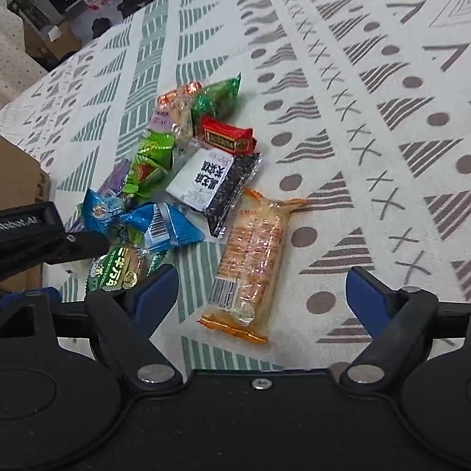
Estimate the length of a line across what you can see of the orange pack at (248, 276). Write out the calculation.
Real size: about 8.9 cm
Edges: (231, 335), (272, 200)
Apparent size = sqrt((272 - 231)^2 + (335 - 200)^2) = 141 px
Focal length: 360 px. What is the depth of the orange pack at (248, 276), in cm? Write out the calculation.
Depth = focal length * real size / apparent size = 360 * 8.9 / 141 = 22.7 cm
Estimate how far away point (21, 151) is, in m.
0.35
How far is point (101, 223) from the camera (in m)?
0.27
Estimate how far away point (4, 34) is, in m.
0.82
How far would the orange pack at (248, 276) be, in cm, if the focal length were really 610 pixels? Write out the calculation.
Depth = focal length * real size / apparent size = 610 * 8.9 / 141 = 38.5 cm
